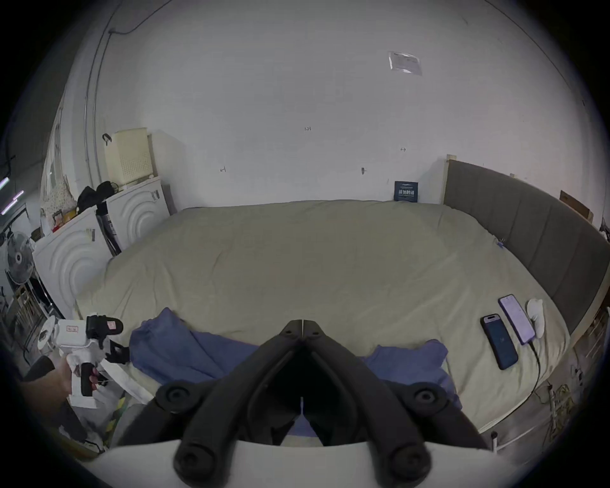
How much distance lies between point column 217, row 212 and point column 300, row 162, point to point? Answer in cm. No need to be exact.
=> 63 cm.
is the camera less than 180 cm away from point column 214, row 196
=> Yes.
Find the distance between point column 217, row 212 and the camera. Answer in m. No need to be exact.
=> 1.09 m.
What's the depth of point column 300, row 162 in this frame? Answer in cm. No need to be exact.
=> 109 cm.
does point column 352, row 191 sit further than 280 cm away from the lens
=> No.
